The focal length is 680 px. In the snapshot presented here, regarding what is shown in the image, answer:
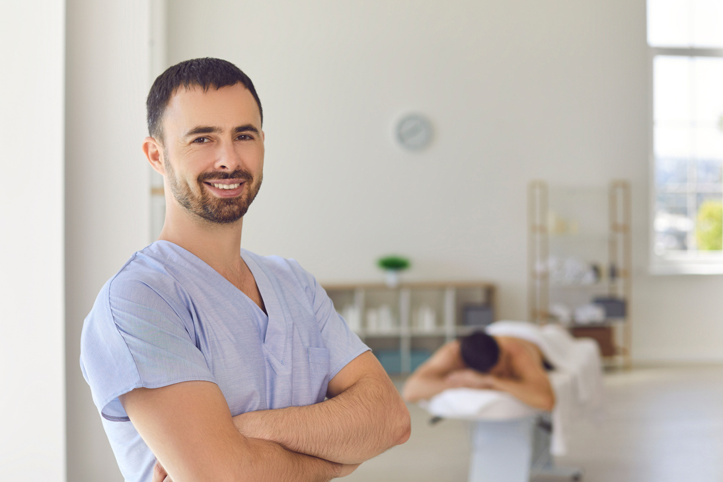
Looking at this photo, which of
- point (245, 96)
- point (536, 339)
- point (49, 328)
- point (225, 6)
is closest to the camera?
point (245, 96)

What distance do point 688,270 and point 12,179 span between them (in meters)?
5.82

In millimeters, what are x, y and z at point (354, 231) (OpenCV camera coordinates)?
(-58, -76, 5544)

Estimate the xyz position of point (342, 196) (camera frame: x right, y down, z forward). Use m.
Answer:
(-0.15, -0.36, 5.52)

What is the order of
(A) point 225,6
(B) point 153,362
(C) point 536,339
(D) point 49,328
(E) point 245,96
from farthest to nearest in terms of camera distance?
(A) point 225,6 → (C) point 536,339 → (D) point 49,328 → (E) point 245,96 → (B) point 153,362

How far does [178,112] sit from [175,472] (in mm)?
508

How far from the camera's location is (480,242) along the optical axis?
5.71 meters

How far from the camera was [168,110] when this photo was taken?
1015 mm

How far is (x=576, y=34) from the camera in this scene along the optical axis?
19.0ft

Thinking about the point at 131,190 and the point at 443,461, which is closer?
the point at 131,190

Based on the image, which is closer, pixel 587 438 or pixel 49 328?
pixel 49 328

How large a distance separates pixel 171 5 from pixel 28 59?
4060mm

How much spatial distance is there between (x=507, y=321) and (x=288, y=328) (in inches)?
197

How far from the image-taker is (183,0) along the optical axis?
205 inches

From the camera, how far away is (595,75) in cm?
584

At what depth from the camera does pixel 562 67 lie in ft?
19.0

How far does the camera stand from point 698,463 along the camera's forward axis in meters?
3.53

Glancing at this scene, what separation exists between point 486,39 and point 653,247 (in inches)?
91.5

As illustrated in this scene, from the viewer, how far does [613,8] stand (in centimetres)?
583

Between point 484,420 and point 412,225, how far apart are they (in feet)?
9.60

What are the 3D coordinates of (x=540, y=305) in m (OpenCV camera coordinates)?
(1.52, 0.54, 5.82)

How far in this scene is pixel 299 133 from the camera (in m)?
5.43

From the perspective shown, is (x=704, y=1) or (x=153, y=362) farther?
(x=704, y=1)
